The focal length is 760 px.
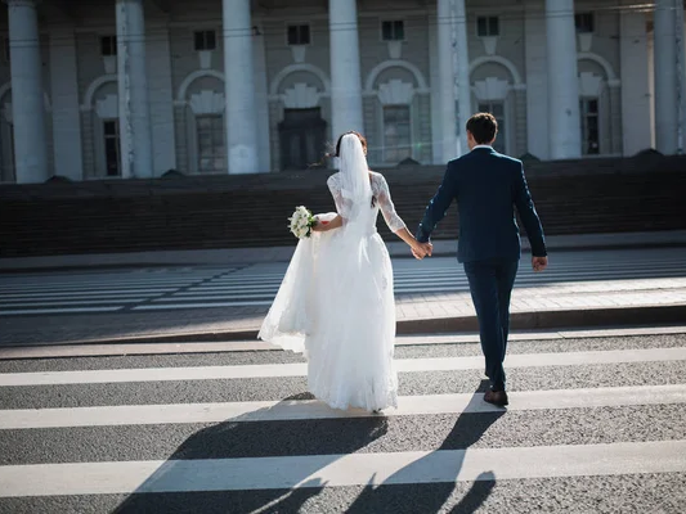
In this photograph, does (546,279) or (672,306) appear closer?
(672,306)

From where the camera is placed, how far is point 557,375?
6.29 metres

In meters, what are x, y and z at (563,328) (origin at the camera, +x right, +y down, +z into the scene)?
(2.51, 0.81, 8.57)

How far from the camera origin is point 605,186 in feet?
89.9

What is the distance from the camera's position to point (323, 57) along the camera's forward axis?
39493mm

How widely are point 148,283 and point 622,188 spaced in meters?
18.2

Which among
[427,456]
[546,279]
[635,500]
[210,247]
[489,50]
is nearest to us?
[635,500]

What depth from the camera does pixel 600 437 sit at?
4698 millimetres

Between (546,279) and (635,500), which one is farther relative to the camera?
(546,279)

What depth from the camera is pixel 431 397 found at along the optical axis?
19.2ft

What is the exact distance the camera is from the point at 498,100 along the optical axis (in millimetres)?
39516

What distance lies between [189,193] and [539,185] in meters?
13.2

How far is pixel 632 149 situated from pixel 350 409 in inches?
1474

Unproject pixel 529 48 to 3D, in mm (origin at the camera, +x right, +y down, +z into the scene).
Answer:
(9629, -10789, 38865)

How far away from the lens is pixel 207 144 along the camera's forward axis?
40.4 m

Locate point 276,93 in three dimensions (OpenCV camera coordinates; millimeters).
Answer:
(-3508, -8608, 39757)

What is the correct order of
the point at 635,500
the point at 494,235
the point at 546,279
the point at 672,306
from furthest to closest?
1. the point at 546,279
2. the point at 672,306
3. the point at 494,235
4. the point at 635,500

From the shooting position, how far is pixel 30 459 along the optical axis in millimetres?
4727

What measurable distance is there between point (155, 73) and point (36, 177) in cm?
899

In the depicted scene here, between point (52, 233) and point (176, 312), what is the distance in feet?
57.2

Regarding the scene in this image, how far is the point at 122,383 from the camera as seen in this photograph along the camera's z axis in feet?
21.8

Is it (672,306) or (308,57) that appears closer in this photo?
(672,306)

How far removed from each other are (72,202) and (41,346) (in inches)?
865
